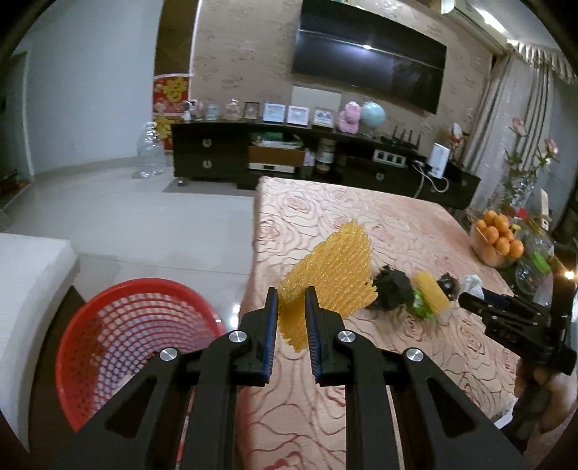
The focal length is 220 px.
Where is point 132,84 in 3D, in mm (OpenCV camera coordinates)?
(-1311, -1307, 1164)

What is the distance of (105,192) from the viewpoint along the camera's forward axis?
123.4 cm

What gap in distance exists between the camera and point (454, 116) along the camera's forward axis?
4.706ft

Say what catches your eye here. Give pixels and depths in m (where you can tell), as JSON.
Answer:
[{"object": "green scrap", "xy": [419, 306], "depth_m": 0.295}, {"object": "dark TV cabinet", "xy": [360, 171], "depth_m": 1.309}, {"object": "yellow foam net", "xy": [331, 275]}, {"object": "basket", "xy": [119, 325], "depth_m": 0.212}]

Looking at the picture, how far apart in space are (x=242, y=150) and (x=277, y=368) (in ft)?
4.224

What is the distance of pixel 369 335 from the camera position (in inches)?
10.72

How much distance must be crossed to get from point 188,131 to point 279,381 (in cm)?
136.6

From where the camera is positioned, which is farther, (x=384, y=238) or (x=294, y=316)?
(x=384, y=238)

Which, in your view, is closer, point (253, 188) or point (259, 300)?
point (259, 300)

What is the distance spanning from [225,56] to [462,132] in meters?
2.063

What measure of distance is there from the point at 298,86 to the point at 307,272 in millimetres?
1695

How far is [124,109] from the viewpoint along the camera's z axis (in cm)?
128.8

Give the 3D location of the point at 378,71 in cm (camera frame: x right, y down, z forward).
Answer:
(65.4, -123.4, 118.4)

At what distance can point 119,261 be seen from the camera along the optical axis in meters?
0.794

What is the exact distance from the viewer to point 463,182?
1.331 m

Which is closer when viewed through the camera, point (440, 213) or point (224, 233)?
point (440, 213)

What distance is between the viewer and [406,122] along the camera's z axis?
1.521 meters

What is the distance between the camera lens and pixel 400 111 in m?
1.469
